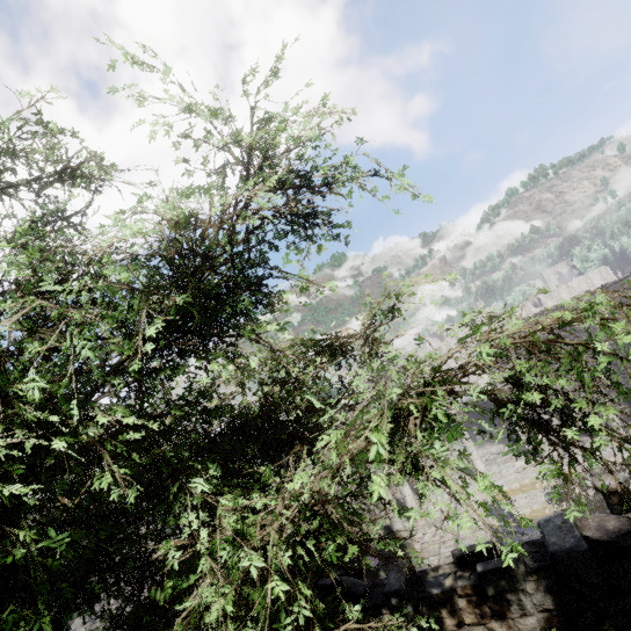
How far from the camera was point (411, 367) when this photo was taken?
4.26m

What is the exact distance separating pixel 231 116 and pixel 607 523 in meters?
6.53

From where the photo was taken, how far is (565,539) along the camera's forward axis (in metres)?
4.66

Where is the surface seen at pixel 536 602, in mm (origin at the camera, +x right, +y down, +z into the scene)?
(2974, 3867, 4694)

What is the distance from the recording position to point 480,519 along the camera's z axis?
6.80ft

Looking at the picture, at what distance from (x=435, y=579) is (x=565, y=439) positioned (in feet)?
14.6

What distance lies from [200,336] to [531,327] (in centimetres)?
303

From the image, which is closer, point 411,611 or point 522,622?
point 522,622

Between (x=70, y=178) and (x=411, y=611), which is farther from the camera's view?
(x=411, y=611)

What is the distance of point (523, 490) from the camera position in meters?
16.6

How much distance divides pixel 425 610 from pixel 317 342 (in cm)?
437

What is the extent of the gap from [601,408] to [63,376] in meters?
3.49

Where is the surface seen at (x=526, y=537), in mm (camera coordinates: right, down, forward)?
(8147, 8606, 13649)

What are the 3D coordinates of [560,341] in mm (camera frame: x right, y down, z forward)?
(1588, 173, 2349)

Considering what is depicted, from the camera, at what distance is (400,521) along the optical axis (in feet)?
48.7

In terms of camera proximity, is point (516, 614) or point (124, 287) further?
point (516, 614)

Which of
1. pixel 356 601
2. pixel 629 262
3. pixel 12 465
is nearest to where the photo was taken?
pixel 12 465

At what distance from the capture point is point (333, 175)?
355 centimetres

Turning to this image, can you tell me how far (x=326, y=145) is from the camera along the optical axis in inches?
137

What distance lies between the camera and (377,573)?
11664 mm

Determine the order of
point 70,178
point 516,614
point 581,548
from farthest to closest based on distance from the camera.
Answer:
1. point 516,614
2. point 581,548
3. point 70,178

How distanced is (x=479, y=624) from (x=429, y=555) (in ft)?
38.3

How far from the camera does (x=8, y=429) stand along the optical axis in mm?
2530
